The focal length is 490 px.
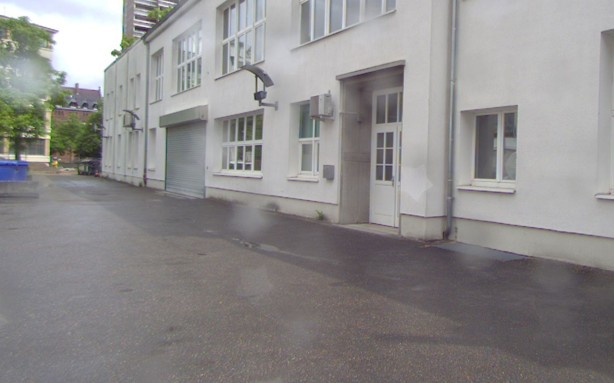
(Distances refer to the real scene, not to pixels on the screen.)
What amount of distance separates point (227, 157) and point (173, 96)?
7.19 meters

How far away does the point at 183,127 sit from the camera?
23.5 meters

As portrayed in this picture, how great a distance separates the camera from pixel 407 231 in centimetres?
995

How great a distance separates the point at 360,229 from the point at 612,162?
5230 millimetres

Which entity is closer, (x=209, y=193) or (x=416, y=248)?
(x=416, y=248)

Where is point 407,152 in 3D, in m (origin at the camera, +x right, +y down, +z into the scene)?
(2.04, -0.75, 9.88)

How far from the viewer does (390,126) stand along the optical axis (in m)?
11.7

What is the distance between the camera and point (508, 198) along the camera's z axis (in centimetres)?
840

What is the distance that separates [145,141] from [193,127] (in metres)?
9.24

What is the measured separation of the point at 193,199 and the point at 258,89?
18.3ft

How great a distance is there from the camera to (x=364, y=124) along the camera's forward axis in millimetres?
12374

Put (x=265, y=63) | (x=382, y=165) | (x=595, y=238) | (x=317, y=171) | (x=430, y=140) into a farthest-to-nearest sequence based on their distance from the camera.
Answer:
1. (x=265, y=63)
2. (x=317, y=171)
3. (x=382, y=165)
4. (x=430, y=140)
5. (x=595, y=238)

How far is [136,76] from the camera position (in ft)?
107

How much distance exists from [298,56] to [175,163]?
12645 millimetres

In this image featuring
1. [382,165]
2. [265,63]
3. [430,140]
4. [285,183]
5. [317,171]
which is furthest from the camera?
[265,63]

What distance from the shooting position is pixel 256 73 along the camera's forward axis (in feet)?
49.4

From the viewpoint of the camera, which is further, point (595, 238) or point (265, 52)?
point (265, 52)

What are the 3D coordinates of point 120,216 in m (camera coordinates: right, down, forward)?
(-4.76, 0.58, 13.25)

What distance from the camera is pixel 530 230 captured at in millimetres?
8084

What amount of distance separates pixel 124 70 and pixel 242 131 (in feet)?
66.1

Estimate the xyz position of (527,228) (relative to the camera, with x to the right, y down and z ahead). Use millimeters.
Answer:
(3762, 606, 8167)

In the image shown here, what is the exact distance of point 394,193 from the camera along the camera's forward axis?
38.0 feet
